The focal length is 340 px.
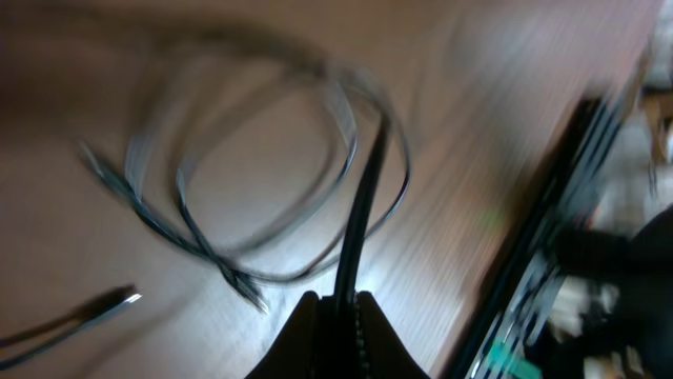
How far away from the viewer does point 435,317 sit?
1.073 feet

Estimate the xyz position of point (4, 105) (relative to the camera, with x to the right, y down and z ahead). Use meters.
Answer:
(-0.168, -0.042, 0.171)

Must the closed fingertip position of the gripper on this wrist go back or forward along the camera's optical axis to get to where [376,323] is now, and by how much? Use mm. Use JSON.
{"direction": "back", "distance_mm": 22}

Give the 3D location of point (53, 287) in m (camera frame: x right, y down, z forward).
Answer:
(-0.158, 0.054, 0.187)

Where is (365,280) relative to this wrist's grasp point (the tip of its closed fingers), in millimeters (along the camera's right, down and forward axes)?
(23, 41, 188)

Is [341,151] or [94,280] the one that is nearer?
[94,280]

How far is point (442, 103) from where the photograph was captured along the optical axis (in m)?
0.30

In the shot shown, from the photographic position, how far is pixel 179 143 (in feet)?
0.69

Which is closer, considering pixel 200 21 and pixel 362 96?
pixel 200 21

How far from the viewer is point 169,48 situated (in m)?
0.20

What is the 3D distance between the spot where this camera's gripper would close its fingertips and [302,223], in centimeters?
16.0

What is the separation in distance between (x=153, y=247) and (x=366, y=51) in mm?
205

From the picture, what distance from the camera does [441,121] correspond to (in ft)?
1.01

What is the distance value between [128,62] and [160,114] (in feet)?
0.10

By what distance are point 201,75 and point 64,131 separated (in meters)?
0.08

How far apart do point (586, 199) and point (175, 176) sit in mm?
431

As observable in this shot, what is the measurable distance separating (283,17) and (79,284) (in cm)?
20.7

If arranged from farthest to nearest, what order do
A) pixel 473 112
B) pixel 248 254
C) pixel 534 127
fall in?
1. pixel 534 127
2. pixel 473 112
3. pixel 248 254

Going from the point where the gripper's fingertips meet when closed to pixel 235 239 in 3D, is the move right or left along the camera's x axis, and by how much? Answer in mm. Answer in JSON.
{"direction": "left", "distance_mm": 69}

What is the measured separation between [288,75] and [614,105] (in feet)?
1.33

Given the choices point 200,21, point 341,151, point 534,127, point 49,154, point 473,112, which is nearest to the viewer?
point 49,154

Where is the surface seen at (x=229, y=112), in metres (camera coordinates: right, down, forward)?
(-0.071, -0.050, 0.222)

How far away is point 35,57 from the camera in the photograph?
17.4 cm

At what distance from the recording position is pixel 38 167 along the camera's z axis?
0.18 metres

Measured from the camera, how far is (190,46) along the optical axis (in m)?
0.21

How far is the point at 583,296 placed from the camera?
0.39 m

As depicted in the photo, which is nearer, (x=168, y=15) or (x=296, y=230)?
(x=168, y=15)
